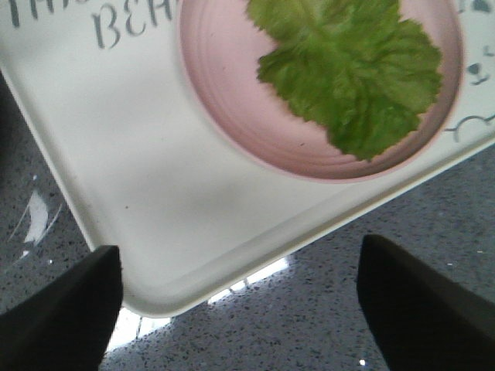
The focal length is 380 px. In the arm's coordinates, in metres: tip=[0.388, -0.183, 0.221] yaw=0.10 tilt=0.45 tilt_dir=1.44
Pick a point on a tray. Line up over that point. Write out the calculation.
Tray: pixel (155, 185)
Where the gripper would land: (212, 225)
Gap right in the image: about -0.039 m
Gap up in the image: about 0.026 m
Image right, in the arm's axes = (cos(yaw), sin(yaw)) = (cos(0.10), sin(0.10)) = (0.995, 0.100)
Image up, in the arm's axes = (-sin(yaw), cos(yaw)) = (-0.100, 0.995)
Move = gap right * image right + gap up * image up = -0.039 * (0.995, 0.100) + 0.026 * (-0.100, 0.995) = (-0.041, 0.022) m
Target = tip + move = (0.388, -0.183) + (-0.041, 0.022) = (0.347, -0.161) m
Length of the move = sqrt((-0.041)^2 + 0.022^2) = 0.047 m
Lined up already (within 0.02 m)? 0.047 >= 0.02, so no
